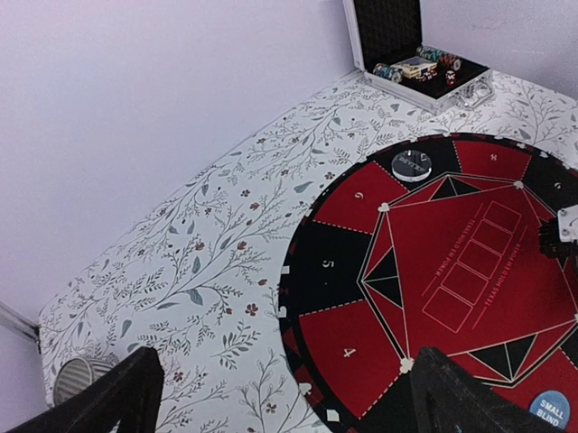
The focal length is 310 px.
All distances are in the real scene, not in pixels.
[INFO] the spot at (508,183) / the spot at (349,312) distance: 11.2 inches
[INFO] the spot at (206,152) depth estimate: 23.1 inches
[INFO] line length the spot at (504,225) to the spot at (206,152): 20.6 inches
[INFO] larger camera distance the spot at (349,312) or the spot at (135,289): the spot at (135,289)
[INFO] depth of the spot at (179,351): 13.8 inches
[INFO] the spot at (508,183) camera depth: 13.9 inches
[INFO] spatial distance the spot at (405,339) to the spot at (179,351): 10.7 inches
